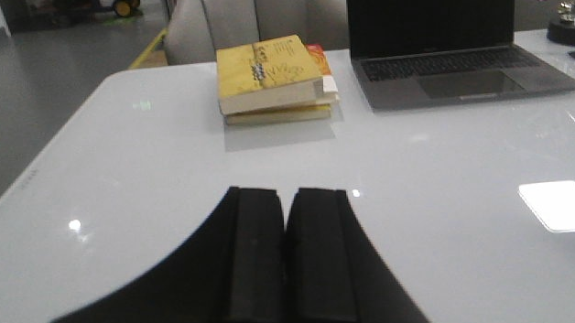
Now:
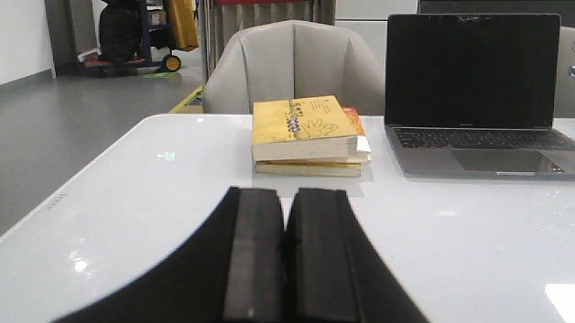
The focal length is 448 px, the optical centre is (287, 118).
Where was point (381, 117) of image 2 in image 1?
[346, 50]
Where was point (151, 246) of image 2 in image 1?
[131, 214]
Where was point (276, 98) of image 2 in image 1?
[240, 41]
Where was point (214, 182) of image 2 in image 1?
[187, 140]
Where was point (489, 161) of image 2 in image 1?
[453, 86]
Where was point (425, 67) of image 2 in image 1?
out of view
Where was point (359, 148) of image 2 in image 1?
[326, 89]
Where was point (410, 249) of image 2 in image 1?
[381, 185]
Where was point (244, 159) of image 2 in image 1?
[213, 112]
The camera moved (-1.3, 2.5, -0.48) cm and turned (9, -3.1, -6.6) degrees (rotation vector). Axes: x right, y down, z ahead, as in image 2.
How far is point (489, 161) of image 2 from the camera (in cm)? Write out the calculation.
In image 1: (453, 86)
Lens distortion: small
Corrected for the turn = (453, 86) rotated by (-9, 3.1, 6.6) degrees = (481, 178)
Parallax in y = 178 − 161 = 17 px
Pixels from centre = 178 − 118 = 60 px
Depth = (focal length × move down − pixels from centre × move ahead) ÷ parallax = (448 × 2.5 − 60 × (-0.48)) ÷ 17 = (1120 − (-28.8)) ÷ 17 = 1148.8 ÷ 17 = 67.6 cm
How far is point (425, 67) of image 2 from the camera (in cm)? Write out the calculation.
In image 1: out of view, so can't triangulate
Estimated depth ≈ 80.7 cm
